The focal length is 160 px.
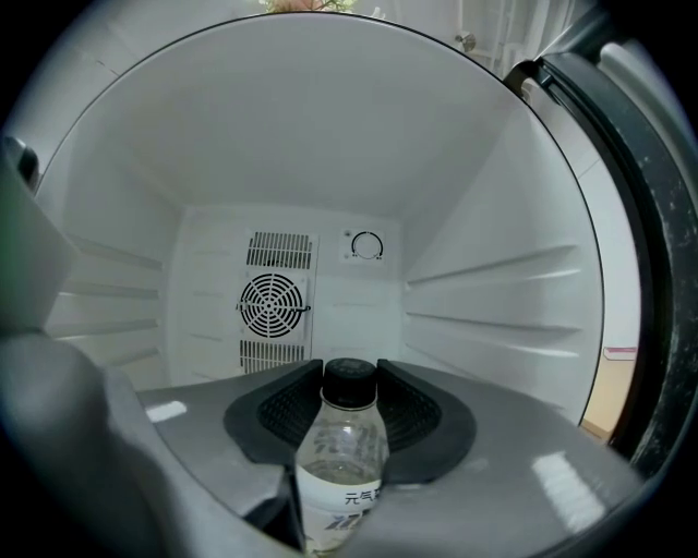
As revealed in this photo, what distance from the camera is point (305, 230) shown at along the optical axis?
0.221 metres

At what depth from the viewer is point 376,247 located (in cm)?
23.2

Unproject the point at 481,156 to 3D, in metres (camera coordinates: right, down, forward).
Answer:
(0.104, -0.096, 0.091)

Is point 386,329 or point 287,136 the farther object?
point 386,329

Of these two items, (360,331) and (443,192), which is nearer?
(443,192)

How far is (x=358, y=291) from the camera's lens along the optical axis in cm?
22.0

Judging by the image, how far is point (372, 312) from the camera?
0.719 feet

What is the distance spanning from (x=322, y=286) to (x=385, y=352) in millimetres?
126

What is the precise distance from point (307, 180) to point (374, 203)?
0.089m

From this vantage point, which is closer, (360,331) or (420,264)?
(420,264)

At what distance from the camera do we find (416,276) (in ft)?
0.629

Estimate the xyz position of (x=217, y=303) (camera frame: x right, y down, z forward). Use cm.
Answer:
(-18.1, 3.5, 18.9)

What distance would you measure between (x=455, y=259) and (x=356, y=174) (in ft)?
0.424

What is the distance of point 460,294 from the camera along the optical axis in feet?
0.403

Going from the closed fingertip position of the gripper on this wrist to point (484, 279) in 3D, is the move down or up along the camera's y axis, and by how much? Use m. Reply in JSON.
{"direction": "up", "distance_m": 0.052}

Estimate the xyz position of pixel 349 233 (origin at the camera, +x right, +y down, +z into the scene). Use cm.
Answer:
(-0.1, -6.3, 22.9)

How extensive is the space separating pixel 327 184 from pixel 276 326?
184mm

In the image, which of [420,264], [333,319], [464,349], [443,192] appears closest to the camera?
[464,349]

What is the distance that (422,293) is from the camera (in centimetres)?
17.9

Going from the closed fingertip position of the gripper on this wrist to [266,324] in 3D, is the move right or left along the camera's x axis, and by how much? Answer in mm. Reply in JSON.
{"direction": "left", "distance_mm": 100}

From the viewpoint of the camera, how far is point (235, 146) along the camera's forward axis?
115mm

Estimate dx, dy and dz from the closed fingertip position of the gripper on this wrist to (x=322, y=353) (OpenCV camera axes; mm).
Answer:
(-29, 47, 97)

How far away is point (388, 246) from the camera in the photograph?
235mm

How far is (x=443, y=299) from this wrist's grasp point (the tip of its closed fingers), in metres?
0.108

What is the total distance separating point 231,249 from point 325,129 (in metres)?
0.192

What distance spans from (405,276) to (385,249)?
49 mm

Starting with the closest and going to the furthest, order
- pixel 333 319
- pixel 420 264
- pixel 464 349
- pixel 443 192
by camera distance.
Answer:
pixel 464 349 < pixel 443 192 < pixel 420 264 < pixel 333 319
